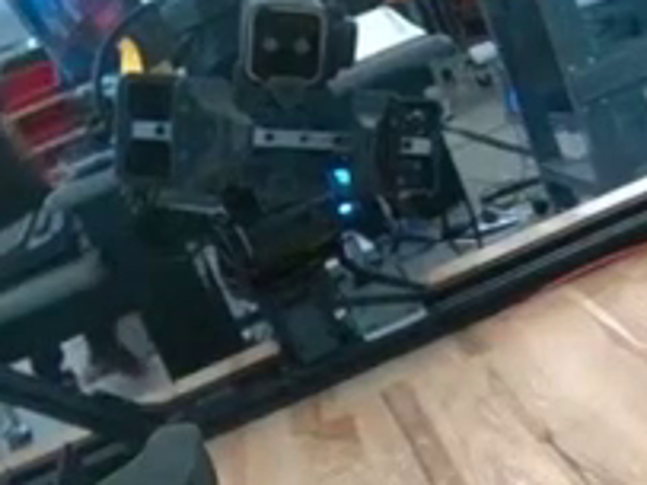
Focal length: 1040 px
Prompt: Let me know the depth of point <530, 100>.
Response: About 2844 mm from the camera.

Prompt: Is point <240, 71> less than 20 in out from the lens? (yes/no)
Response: No

